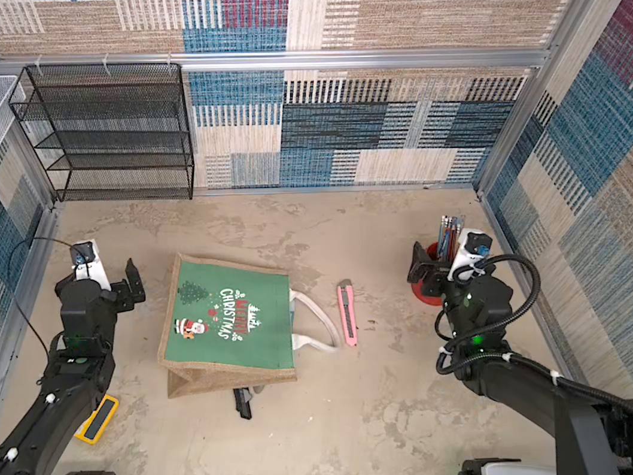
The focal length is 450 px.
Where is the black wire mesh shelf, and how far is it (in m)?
(83, 129), 1.130 m
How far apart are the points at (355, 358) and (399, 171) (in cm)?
56.1
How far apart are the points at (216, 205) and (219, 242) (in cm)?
13.4
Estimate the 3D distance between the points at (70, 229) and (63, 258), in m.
0.09
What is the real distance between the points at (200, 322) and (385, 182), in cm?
69.4
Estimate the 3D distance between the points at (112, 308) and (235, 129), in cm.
57.5
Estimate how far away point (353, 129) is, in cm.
113.6
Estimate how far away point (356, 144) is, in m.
1.18
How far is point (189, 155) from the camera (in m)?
1.14
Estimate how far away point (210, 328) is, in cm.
86.6
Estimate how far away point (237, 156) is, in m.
1.19
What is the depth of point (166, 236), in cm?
115.2
